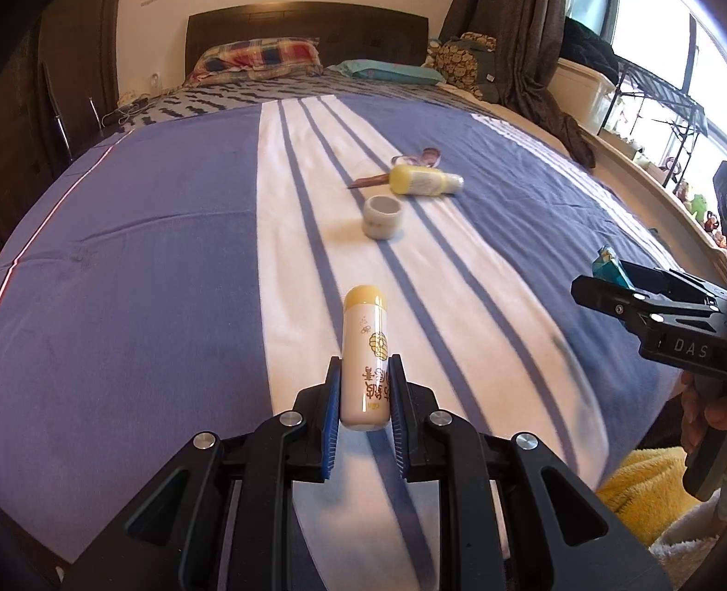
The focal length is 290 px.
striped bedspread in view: YES
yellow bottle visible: YES
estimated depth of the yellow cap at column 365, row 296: 13.0 cm
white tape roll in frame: YES
